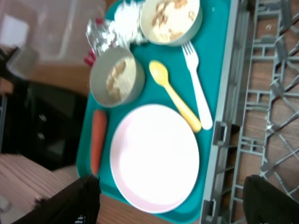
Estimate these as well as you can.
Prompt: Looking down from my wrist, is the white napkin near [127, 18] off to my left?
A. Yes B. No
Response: A.

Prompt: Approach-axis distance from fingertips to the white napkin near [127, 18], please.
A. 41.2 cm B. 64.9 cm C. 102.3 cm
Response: A.

